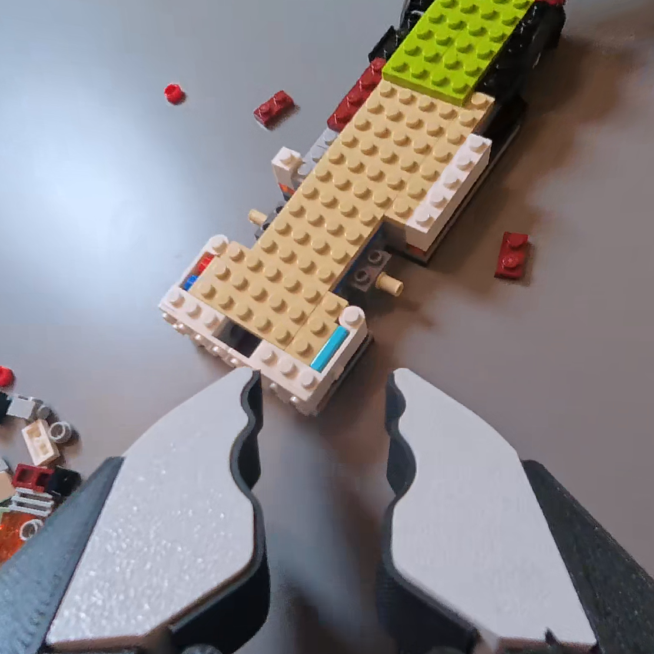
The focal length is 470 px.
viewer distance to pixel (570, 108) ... 8 inches
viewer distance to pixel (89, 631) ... 2 inches
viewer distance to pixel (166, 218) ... 8 inches
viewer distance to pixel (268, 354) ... 6 inches
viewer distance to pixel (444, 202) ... 6 inches
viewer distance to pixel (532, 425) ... 6 inches
